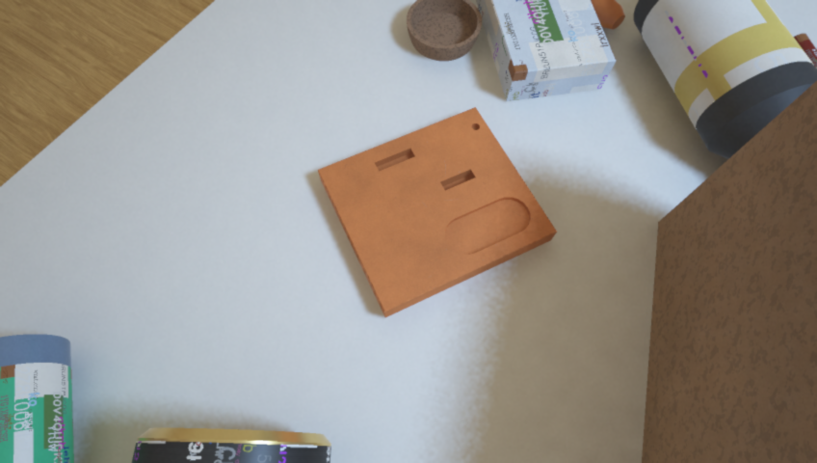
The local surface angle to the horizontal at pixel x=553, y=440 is 0°.
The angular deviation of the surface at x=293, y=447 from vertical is 44°.
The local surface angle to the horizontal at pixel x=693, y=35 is 58°.
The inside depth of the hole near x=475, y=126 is 0.4 cm.
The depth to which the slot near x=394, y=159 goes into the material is 0.6 cm.
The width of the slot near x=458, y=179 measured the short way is 0.7 cm.
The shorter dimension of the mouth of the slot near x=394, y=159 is 0.7 cm.
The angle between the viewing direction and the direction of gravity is 24°.
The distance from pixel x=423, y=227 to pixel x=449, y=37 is 16.9 cm.
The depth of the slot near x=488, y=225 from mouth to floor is 0.4 cm.
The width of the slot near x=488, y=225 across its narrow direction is 2.6 cm.
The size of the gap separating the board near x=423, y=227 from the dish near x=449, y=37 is 5.2 cm.
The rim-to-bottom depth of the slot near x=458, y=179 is 0.8 cm.
